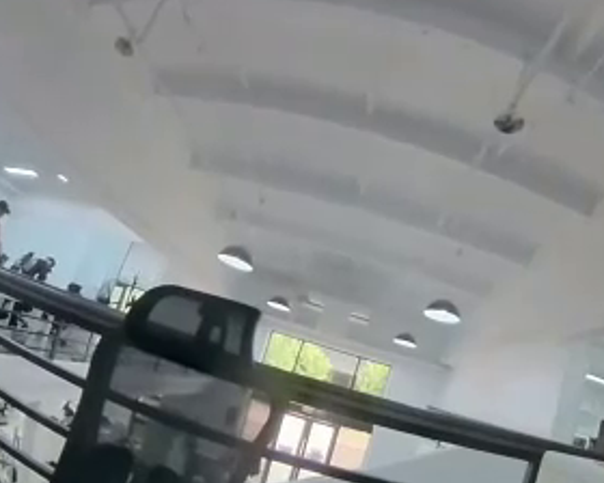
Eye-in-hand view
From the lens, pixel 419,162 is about 3.82 metres away.
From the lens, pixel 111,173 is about 4.37 metres away.
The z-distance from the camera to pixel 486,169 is 3.30 metres.
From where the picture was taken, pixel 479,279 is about 4.87 metres away.
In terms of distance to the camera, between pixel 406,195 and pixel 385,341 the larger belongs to pixel 385,341.
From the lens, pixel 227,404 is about 0.66 metres away.
